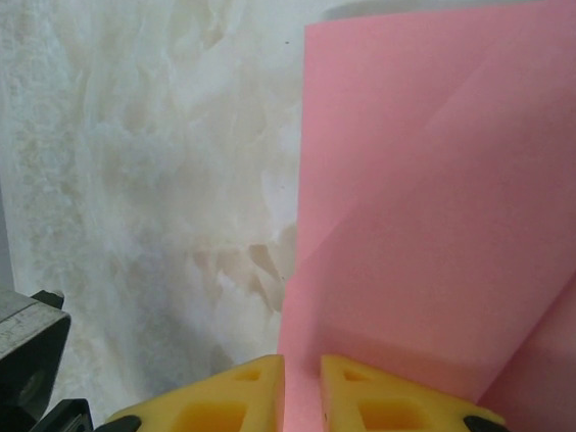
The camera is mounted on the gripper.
Question: Are the camera and the spot at [463, 65] separated by more than 100 millimeters?
(1) Yes
(2) No
Answer: 2

Question: Are the camera and the paper seen at [443, 206] separated by more than 30 millimeters?
(1) Yes
(2) No
Answer: 1

Question: Are the camera and the spot at [307, 21] separated by more than 50 millimeters?
(1) Yes
(2) No
Answer: 1

Question: Are the camera and the spot at [274, 104] separated by more than 190 millimeters?
(1) No
(2) Yes
Answer: 1

Question: Are the camera and the spot at [95, 272] separated by more than 600 millimeters?
(1) Yes
(2) No
Answer: 2

Question: Are the camera and the spot at [78, 361] separated by more than 200 millimeters?
(1) No
(2) Yes
Answer: 2

Question: In the actual world, the paper seen at [443, 206] is how far from the spot at [435, 377]?
Answer: 30 millimeters

